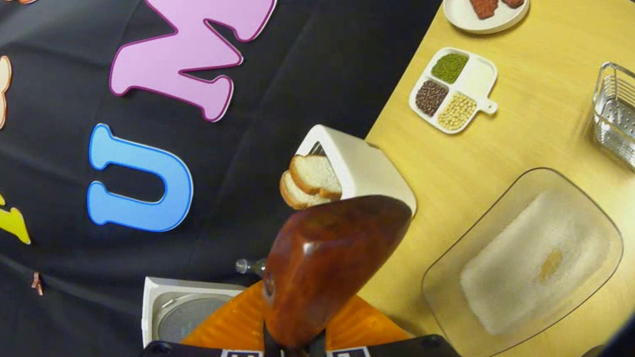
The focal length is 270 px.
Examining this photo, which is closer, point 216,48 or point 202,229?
point 216,48

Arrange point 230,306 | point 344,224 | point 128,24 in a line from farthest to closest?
point 128,24 > point 230,306 > point 344,224

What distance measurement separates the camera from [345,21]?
52.0cm

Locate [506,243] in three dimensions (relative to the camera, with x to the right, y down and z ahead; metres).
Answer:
(0.259, 0.104, 0.288)

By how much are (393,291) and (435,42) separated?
1.876ft

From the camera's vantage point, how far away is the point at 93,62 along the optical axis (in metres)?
0.378

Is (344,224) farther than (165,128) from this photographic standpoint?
No

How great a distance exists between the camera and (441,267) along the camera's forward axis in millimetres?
374

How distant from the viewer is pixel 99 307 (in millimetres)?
587

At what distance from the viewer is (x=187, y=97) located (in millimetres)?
506

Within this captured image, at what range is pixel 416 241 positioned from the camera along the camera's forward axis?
1.425 ft

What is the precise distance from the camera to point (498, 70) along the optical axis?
33.5cm

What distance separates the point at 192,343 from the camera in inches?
2.79

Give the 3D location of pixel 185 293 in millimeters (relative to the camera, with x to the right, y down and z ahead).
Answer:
(-211, 222, 367)

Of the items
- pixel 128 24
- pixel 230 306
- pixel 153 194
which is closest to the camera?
pixel 230 306

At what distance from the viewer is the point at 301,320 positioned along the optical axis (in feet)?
0.251

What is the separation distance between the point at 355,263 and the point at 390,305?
0.458m

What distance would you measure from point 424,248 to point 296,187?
248 millimetres

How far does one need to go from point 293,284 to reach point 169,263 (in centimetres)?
79.2

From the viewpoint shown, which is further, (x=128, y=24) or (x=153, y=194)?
(x=153, y=194)

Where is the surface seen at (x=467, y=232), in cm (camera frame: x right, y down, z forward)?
(22.8, 9.5, 35.2)

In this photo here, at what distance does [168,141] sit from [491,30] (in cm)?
71.8

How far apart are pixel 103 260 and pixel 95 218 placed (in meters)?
0.169
